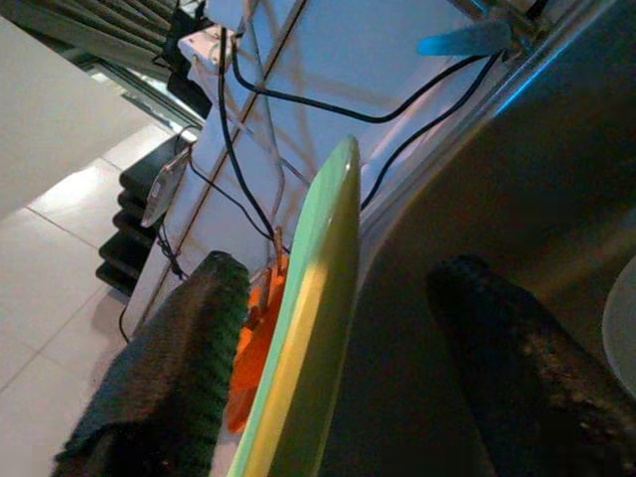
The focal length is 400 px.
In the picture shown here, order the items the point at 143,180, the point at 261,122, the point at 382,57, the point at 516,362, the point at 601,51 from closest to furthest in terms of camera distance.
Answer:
the point at 516,362 < the point at 601,51 < the point at 382,57 < the point at 261,122 < the point at 143,180

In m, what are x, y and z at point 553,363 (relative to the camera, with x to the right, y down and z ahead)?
(0.037, 0.021, 0.062)

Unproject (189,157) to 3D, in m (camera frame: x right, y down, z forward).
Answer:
(-0.184, -0.108, 0.558)

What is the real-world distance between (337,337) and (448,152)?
13.70 inches

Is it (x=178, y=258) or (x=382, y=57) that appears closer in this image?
(x=382, y=57)

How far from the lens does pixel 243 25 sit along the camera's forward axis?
40.9 cm

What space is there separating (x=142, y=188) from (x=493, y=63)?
0.586 metres

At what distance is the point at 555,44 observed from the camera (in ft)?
1.013

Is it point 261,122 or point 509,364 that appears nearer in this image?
point 509,364

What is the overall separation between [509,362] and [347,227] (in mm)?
42

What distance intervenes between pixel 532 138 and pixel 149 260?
66.0 cm

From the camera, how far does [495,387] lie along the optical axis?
6.7 centimetres

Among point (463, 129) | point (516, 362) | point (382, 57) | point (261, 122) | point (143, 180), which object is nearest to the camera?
point (516, 362)

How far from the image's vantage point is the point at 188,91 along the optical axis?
0.566 metres

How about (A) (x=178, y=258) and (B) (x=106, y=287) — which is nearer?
(A) (x=178, y=258)

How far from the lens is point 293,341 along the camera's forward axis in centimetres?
7.0

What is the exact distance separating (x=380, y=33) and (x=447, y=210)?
199 millimetres

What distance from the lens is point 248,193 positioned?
19.12 inches

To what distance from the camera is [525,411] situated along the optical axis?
0.201 ft

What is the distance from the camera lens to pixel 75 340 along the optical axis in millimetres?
877

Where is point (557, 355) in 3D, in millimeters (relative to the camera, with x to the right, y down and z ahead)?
(38, 20, 63)

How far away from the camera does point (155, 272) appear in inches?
30.24

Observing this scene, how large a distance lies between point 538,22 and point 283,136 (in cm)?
30.6
